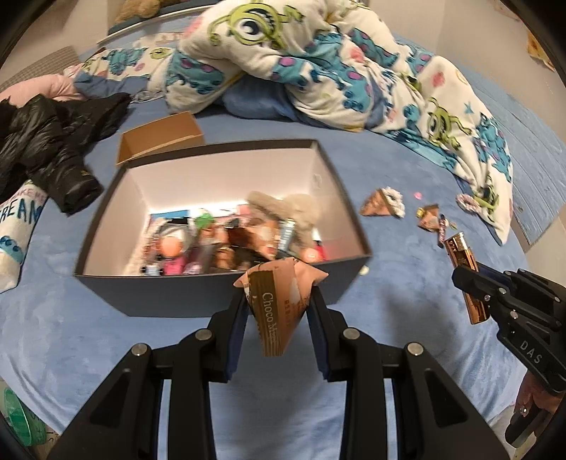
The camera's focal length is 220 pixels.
**distance camera the spot at (297, 312)
(in inches) Format: JSON**
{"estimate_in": 4.0}

**Depth estimate for the brown Choco snack packet at (278, 308), please. (in inches) Format: JSON**
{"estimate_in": 3.6}

**Tell me the distance from the viewpoint to the tube at (461, 252). (in inches) Format: JSON**
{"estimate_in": 5.3}

**Can you tell how far the dark open box at (170, 297) is from the camera (inches)? Format: JSON**
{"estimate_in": 7.7}

**The spot at (270, 344) — depth (inches)? Format: JSON**
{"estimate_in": 3.9}

**Which has the larger distance to the camera, the spot at (407, 80) or the spot at (163, 236)? Format: JSON**
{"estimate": "spot at (407, 80)"}

**Between the brown Choco snack packet at (278, 308) and the tube at (461, 252), how far is it (inches)? Format: JSON**
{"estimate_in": 6.4}

**From the camera, how far is the spot at (406, 179) (inches)? Format: JSON**
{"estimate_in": 17.7}

